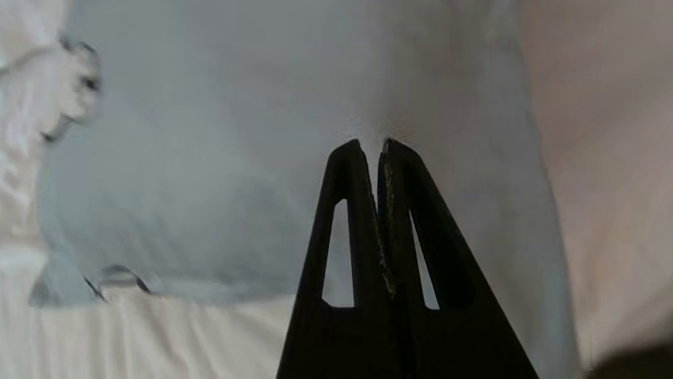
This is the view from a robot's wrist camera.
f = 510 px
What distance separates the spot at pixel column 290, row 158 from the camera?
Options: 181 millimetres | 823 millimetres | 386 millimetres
181 millimetres

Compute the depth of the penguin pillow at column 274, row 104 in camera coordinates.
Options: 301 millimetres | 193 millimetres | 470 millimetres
193 millimetres

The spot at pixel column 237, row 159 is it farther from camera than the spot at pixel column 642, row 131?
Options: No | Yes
No

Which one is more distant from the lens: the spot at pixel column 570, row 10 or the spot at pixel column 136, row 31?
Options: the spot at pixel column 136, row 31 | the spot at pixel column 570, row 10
the spot at pixel column 570, row 10

